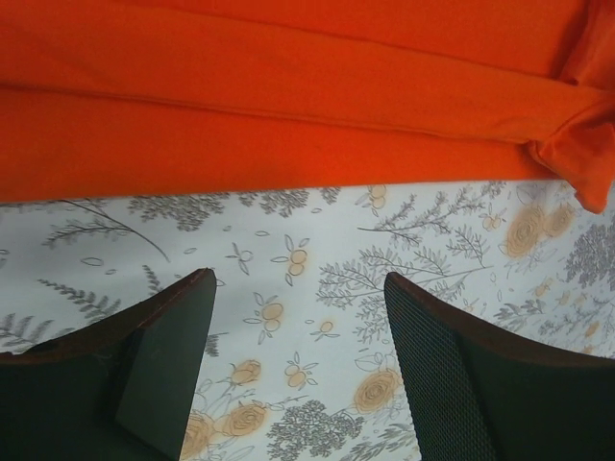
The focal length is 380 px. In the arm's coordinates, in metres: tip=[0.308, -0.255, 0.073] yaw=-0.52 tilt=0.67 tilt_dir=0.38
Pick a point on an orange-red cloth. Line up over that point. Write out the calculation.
Orange-red cloth: pixel (131, 96)
Going straight down, the gripper lands at: (249, 232)
Offset right in the image ≈ -0.049 m
Offset up in the image ≈ 0.068 m
Image right, in the arm's axes = (cos(yaw), sin(yaw)) = (cos(-0.52), sin(-0.52)) = (0.868, -0.497)
Image up, in the arm's axes = (-sin(yaw), cos(yaw)) = (0.497, 0.868)
Move = offset right * image right + offset up * image up = -0.049 * (0.868, -0.497) + 0.068 * (0.497, 0.868) = (-0.009, 0.083) m
Target = tip + move = (0.308, -0.255) + (-0.009, 0.083) = (0.299, -0.172) m
Distance to move = sqrt((-0.009)^2 + 0.083^2) = 0.083 m
Lined up before the move (within 0.02 m)? 0.083 >= 0.02, so no
